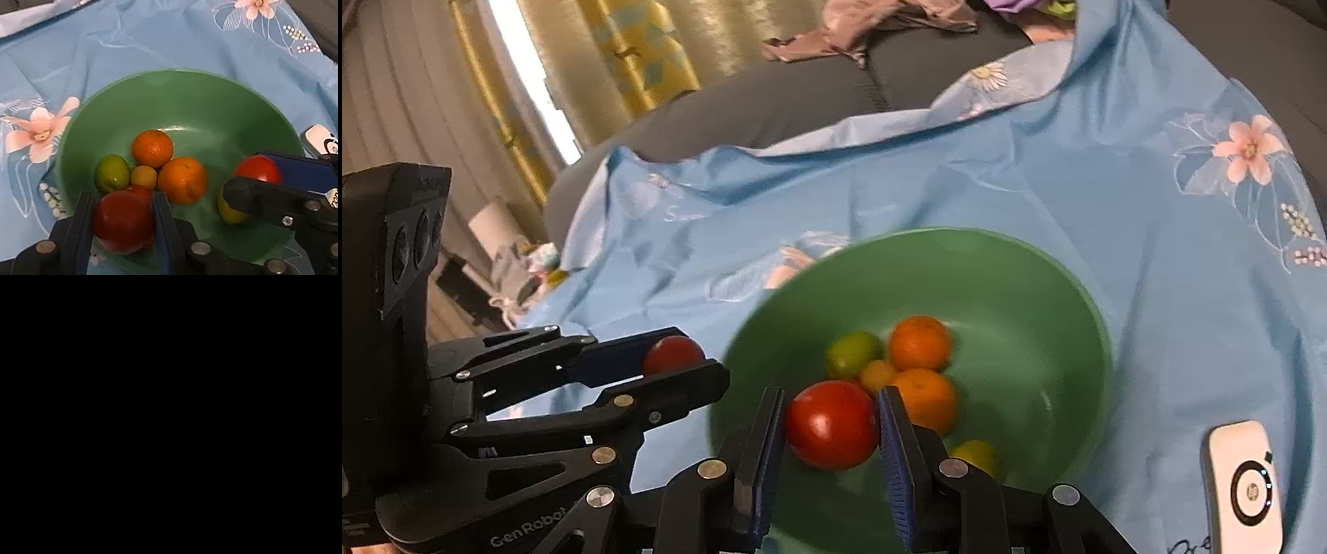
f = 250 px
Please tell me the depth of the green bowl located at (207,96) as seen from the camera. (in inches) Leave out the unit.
10.7
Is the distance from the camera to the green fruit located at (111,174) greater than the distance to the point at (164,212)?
Yes.
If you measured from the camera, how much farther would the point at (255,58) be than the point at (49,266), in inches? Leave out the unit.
15.6
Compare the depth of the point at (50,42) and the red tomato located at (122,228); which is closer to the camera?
red tomato located at (122,228)
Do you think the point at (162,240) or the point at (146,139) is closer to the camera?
point at (162,240)
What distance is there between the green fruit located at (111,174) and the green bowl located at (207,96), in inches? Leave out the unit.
5.1
